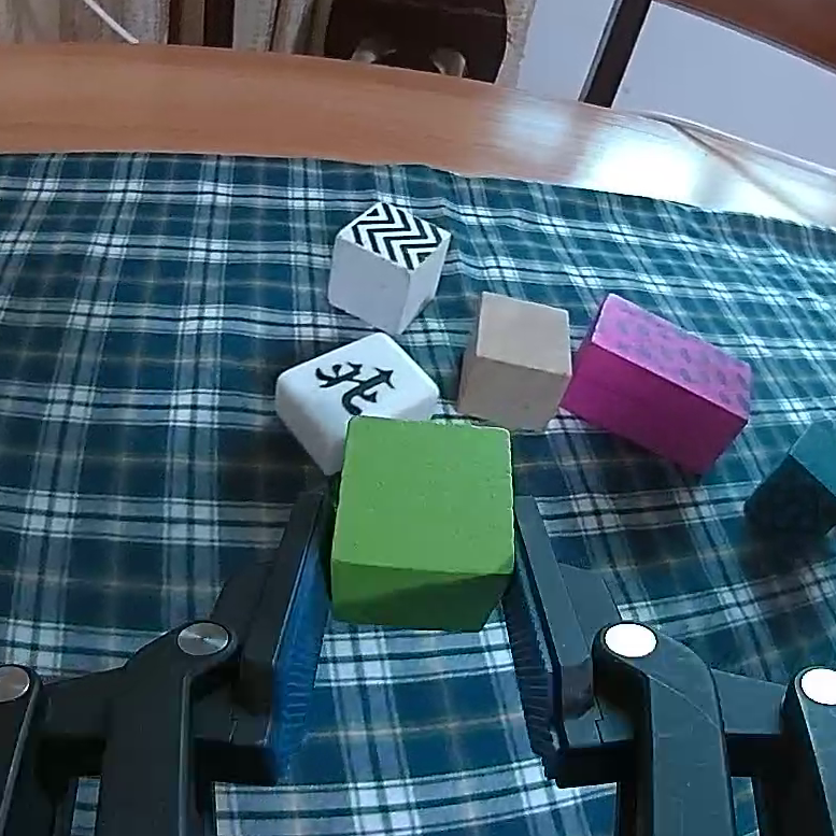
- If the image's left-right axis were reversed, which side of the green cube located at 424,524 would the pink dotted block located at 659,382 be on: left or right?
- left
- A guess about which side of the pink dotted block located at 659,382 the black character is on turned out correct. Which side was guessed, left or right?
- left
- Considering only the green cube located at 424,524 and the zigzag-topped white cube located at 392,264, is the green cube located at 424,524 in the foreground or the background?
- the foreground
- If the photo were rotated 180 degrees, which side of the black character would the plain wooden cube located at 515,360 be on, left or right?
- left
